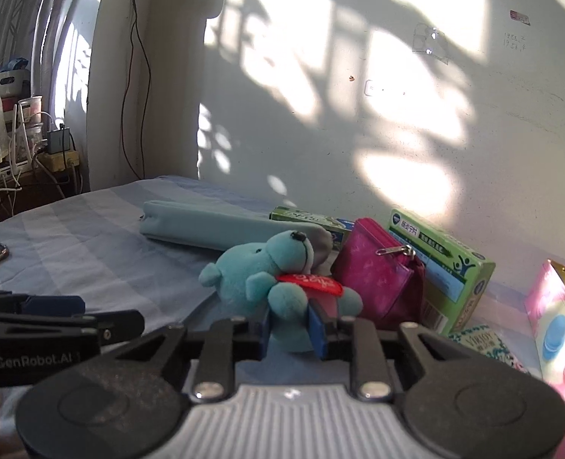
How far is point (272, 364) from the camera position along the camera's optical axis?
0.577 ft

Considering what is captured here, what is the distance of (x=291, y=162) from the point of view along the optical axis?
45.5 centimetres

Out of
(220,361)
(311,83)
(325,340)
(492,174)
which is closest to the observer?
(220,361)

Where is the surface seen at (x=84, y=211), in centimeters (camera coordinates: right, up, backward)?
(-31.8, 3.3, -37.0)

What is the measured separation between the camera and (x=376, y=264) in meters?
0.227

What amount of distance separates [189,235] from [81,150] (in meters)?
0.531

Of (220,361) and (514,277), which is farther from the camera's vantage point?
(514,277)

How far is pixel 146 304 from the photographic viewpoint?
8.37 inches

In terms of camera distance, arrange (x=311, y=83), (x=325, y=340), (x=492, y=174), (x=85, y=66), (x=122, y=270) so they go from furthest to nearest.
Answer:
1. (x=85, y=66)
2. (x=311, y=83)
3. (x=492, y=174)
4. (x=122, y=270)
5. (x=325, y=340)

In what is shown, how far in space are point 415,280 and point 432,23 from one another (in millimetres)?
350

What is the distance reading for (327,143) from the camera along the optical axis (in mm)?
413

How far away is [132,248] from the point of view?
29.2cm

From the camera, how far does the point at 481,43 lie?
24.2 cm

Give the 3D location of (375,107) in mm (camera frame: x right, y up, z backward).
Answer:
(130, 174, -358)

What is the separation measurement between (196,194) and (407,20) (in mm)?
447

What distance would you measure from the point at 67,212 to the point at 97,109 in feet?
1.052

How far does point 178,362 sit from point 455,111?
399 mm

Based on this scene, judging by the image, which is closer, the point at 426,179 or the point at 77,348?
the point at 77,348

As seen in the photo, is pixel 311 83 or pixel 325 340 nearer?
pixel 325 340

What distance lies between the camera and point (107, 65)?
1.610ft

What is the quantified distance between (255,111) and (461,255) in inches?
15.62

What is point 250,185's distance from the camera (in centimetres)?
51.3

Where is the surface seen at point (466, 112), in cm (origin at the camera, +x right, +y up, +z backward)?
(24.1, 15.8, -29.3)
